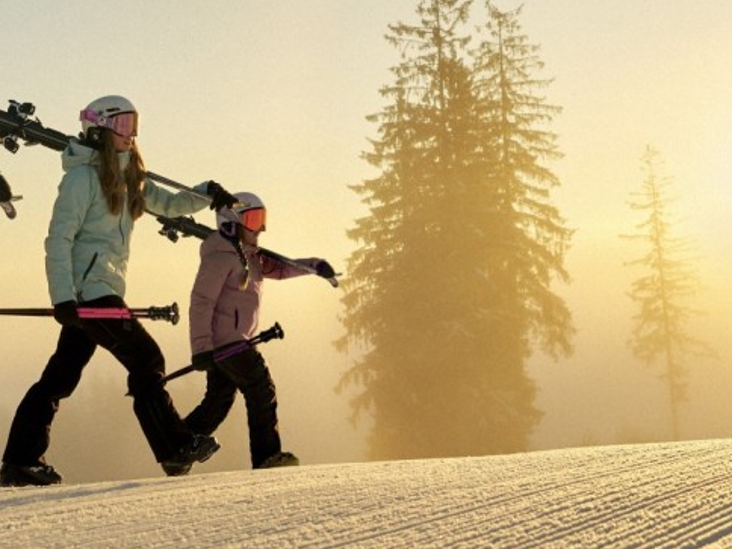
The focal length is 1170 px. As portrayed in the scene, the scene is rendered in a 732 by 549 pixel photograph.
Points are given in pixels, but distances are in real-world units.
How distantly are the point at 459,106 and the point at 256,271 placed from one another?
62.1ft

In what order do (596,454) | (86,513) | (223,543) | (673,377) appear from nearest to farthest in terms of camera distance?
(223,543) < (86,513) < (596,454) < (673,377)

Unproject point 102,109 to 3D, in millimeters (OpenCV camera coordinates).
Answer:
(-1460, -913, 6534)

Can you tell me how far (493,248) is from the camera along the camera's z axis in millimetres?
24712

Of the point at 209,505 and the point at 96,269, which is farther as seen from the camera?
the point at 96,269

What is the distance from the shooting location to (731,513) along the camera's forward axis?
9.88ft

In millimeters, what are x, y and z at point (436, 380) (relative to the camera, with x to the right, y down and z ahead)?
(1457, 2184, 24016)

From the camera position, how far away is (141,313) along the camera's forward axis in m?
6.55

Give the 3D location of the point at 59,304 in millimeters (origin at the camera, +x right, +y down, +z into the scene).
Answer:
(-1592, 158, 6126)

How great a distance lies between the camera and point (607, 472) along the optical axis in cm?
421

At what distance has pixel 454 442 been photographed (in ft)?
78.9

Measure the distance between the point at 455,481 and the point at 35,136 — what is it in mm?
4482

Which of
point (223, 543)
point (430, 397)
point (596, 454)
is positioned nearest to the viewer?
point (223, 543)

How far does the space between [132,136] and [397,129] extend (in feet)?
63.1

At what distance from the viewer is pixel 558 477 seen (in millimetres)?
4151

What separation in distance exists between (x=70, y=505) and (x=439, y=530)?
5.37 feet

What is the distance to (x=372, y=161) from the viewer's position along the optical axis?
2597 centimetres

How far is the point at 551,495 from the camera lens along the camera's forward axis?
3598 mm

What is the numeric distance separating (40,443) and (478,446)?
18395 millimetres

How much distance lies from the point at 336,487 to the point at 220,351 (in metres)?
2.97

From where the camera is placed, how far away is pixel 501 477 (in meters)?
4.29

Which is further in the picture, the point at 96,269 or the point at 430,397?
the point at 430,397

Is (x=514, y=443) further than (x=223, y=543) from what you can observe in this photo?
Yes
